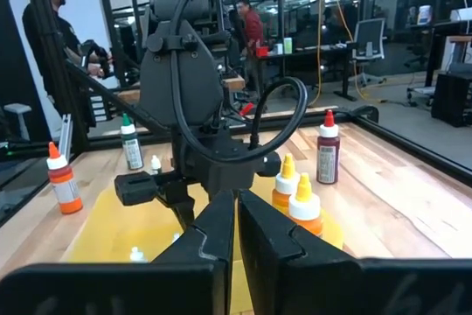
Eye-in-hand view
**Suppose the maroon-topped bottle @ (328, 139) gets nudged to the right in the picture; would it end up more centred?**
no

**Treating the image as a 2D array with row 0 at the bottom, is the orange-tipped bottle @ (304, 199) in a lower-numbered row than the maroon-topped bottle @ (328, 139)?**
yes

